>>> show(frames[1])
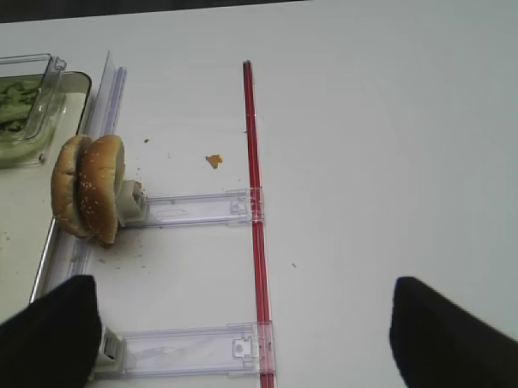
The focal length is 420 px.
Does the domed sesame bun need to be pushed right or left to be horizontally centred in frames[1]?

right

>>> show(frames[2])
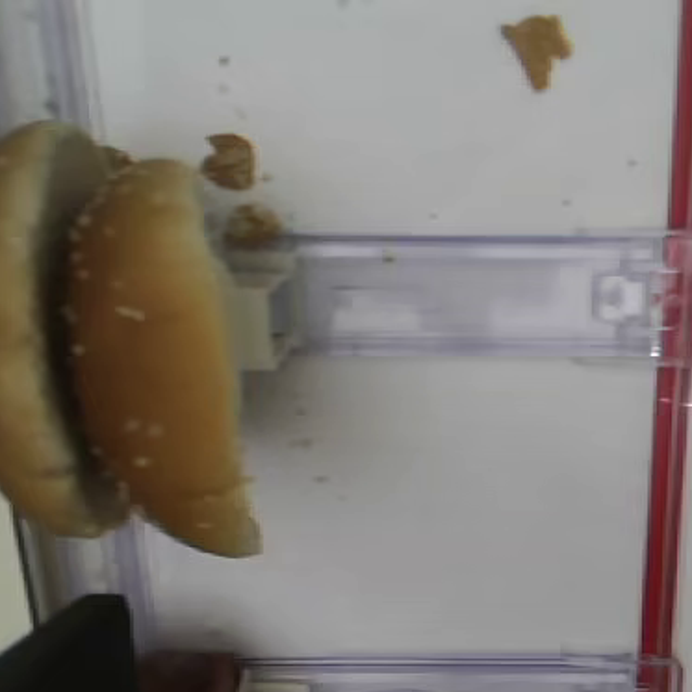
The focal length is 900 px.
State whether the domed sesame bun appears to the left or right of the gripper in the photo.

left

